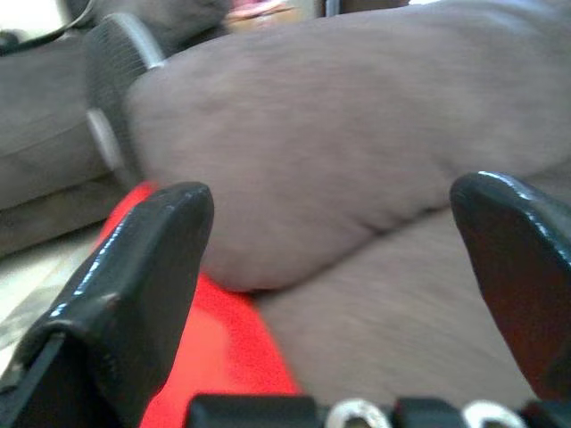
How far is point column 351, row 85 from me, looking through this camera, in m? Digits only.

0.320

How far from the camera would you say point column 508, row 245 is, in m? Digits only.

0.077

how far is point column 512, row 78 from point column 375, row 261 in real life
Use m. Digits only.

0.244

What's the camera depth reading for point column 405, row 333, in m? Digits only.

0.261

